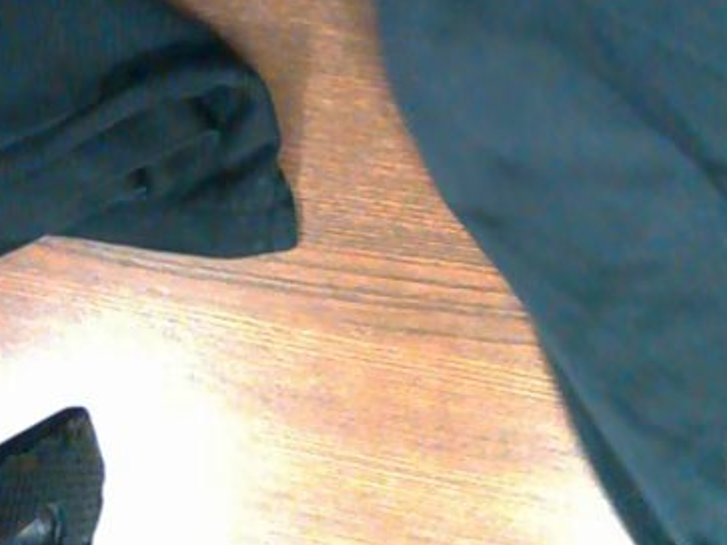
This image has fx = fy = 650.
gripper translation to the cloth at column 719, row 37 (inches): 4.5 right; 0.9 up; 7.0 forward
